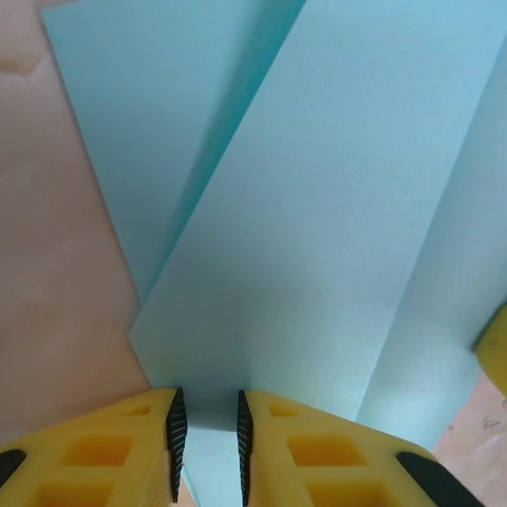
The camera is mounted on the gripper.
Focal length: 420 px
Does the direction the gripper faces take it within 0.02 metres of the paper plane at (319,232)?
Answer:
No.
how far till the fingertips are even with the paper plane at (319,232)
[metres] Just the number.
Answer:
0.014
